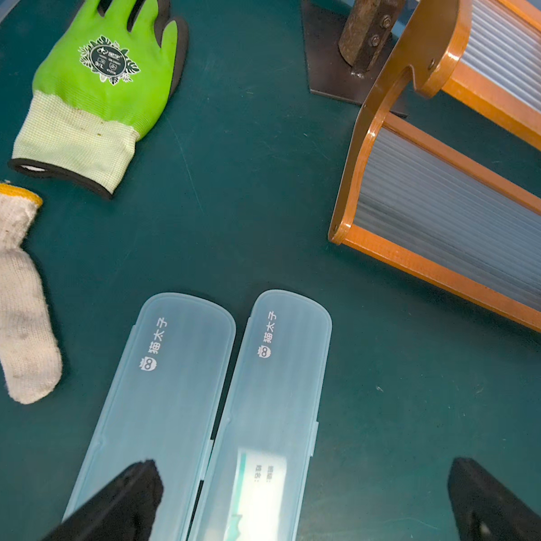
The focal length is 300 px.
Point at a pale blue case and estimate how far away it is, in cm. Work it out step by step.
Position in the image: (158, 412)
Edges: (105, 400), (211, 431)
Size in pixels = √((211 - 105)² + (431 - 400)²) = 110 px
Real size ≈ 7.3 cm
Distance from the camera = focal length × real size / size in pixels = 300 × 7.3 / 110 = 19.9 cm
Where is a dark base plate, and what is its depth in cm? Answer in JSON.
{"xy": [332, 81], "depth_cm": 36.9}
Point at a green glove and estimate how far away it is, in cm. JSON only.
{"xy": [107, 75], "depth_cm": 26.4}
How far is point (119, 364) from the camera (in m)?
0.214
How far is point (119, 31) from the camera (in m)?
0.274
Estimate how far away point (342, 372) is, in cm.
27.5
